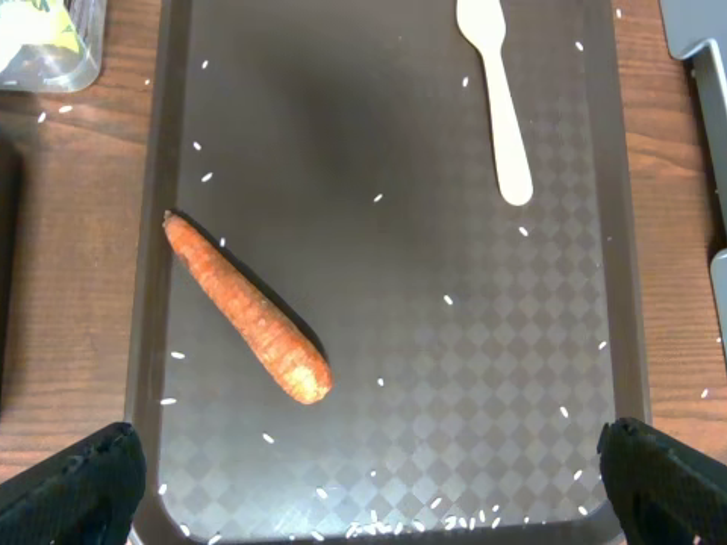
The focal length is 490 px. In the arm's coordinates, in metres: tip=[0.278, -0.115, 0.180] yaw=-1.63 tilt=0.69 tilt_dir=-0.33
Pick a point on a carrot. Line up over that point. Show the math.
Carrot: pixel (290, 356)
Going straight down, the gripper lands at: (297, 400)
Offset right in the picture ≈ -0.005 m
Offset up in the picture ≈ 0.022 m
Picture right, in the arm's axes = (cos(yaw), sin(yaw)) = (cos(-1.63), sin(-1.63)) = (-0.059, -0.998)
Picture up, in the arm's axes = (-sin(yaw), cos(yaw)) = (0.998, -0.059)
Move = offset right · picture right + offset up · picture up = -0.005 · (-0.059, -0.998) + 0.022 · (0.998, -0.059) = (0.022, 0.004) m
New position = tip + move = (0.278, -0.115) + (0.022, 0.004) = (0.300, -0.111) m
Length of the move = √(0.022² + 0.004²) = 0.022 m
Lined up before the move (within 0.02 m)? 0.022 ≥ 0.02, so no
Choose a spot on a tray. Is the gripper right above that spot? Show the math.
Tray: pixel (323, 93)
Going straight down, the gripper lands at: (297, 400)
Offset right in the picture ≈ 0.011 m
Offset up in the picture ≈ 0.186 m
Picture right, in the arm's axes = (cos(yaw), sin(yaw)) = (cos(-1.63), sin(-1.63)) = (-0.059, -0.998)
Picture up, in the arm's axes = (-sin(yaw), cos(yaw)) = (0.998, -0.059)
Move = offset right · picture right + offset up · picture up = 0.011 · (-0.059, -0.998) + 0.186 · (0.998, -0.059) = (0.185, -0.022) m
New position = tip + move = (0.278, -0.115) + (0.185, -0.022) = (0.463, -0.137) m
Length of the move = √(0.185² + (-0.022)²) = 0.186 m
Lined up (within 0.02 m)? 0.186 ≥ 0.02, so no
